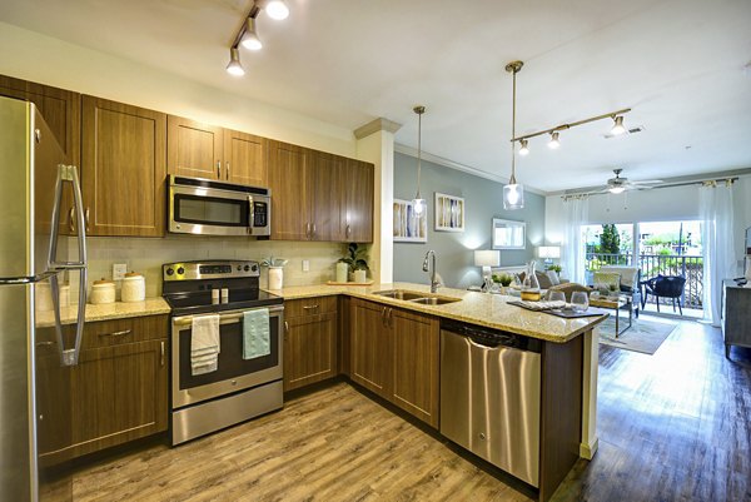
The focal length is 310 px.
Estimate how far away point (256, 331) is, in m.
2.332
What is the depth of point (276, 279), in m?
3.026
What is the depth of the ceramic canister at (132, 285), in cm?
226.6
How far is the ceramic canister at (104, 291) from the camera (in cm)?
216.4
